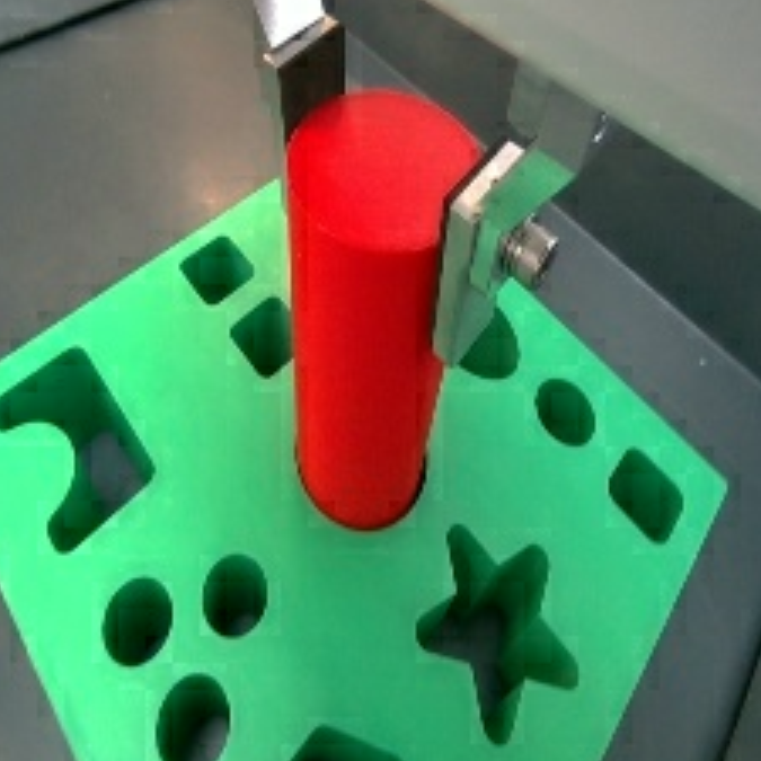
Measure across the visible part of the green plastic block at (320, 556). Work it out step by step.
Physical span ≈ 23.5 cm
Endpoints: (64, 728), (604, 368)
Apparent span = √((604 - 64)² + (728 - 368)²) = 649 px
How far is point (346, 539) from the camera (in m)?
0.192
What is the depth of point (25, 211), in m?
0.322
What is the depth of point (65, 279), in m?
0.301
